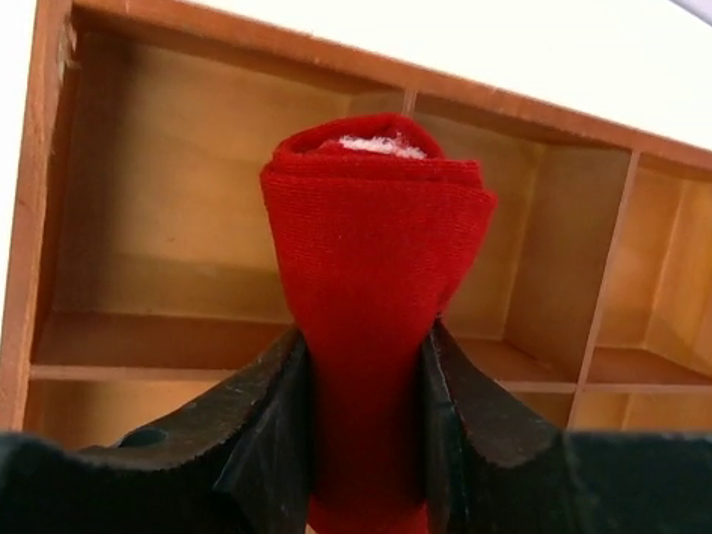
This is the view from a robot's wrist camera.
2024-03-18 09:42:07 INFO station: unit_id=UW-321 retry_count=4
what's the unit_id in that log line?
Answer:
The unit_id is UW-321.
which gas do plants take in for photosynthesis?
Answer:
carbon dioxide
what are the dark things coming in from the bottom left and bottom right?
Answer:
gripper fingers
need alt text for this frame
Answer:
A gripper holds a rolled red cloth item above a wooden tray with compartments.
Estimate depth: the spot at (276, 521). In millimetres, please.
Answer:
89 millimeters
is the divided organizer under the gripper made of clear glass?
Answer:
No, it looks like it's made of wood.
